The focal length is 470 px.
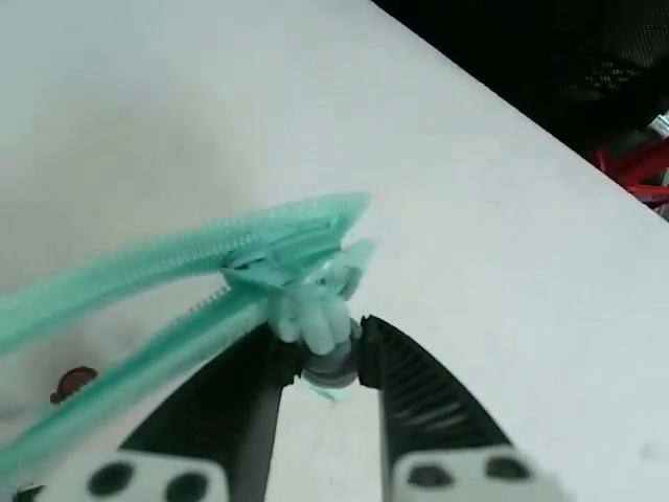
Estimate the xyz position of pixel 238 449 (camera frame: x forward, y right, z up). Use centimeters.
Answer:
(8.4, -1.9, -3.5)

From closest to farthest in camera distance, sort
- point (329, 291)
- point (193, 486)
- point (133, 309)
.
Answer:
point (193, 486) < point (329, 291) < point (133, 309)

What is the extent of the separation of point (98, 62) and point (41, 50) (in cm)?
3.6

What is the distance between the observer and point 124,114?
0.309m

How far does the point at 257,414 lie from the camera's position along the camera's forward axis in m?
0.095

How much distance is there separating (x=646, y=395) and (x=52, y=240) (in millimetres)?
421

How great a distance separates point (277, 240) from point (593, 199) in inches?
13.21

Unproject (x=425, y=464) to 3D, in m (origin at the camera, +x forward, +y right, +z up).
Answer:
(0.079, 0.013, -0.035)

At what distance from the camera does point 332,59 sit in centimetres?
35.1

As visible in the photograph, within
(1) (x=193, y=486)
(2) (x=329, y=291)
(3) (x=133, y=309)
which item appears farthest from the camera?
(3) (x=133, y=309)

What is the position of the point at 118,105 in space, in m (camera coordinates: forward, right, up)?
(0.310, -0.148, 0.096)

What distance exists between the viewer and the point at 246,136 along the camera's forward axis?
0.324 metres

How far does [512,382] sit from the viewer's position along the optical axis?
1.078ft

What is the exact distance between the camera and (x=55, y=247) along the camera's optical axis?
0.282 metres

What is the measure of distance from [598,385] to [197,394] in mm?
333

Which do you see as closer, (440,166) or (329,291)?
(329,291)

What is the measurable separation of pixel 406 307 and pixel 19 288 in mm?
236

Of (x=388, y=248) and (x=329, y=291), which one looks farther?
(x=388, y=248)

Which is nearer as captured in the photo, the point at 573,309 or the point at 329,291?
the point at 329,291

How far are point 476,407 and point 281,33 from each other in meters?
0.323

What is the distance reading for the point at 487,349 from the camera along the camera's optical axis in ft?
1.080

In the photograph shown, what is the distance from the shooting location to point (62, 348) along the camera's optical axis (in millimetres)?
271

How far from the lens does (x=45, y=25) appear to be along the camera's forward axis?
31.1 centimetres
